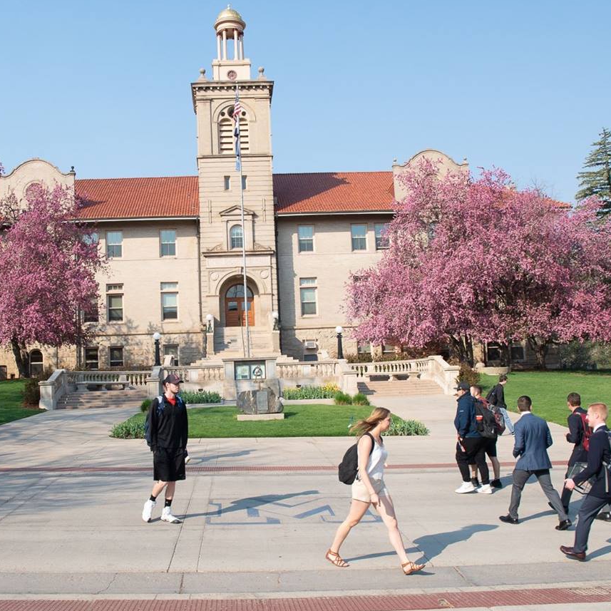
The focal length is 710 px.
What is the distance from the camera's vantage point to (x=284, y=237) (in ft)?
157

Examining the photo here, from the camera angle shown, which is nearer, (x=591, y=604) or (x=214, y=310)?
(x=591, y=604)

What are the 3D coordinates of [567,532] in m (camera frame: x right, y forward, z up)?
(3.41, 9.24, -2.96)

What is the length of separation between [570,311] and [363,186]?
19.2m

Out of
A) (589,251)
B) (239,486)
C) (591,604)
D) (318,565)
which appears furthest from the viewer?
(589,251)

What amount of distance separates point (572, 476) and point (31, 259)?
3444cm

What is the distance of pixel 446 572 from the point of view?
7598 mm

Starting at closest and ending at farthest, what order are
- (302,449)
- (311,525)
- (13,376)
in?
(311,525)
(302,449)
(13,376)

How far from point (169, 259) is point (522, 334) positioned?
76.3 feet

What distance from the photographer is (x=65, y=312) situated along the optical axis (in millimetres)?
37812

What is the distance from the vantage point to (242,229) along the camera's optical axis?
41.7 meters

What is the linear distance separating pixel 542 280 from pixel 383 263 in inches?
345

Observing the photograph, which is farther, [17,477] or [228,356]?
[228,356]

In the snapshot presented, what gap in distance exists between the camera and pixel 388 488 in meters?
12.4

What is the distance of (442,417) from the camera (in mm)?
24158

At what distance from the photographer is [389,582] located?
24.0 feet

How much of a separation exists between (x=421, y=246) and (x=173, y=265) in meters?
17.2

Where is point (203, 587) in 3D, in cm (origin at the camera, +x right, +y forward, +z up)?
(-103, 719, -284)

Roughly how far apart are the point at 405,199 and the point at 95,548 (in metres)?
34.4

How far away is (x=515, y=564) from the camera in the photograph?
7.88 metres

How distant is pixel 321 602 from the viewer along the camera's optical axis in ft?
22.0

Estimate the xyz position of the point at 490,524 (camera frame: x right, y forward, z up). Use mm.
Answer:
(2501, 9636, -2964)

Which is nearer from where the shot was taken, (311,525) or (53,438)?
(311,525)
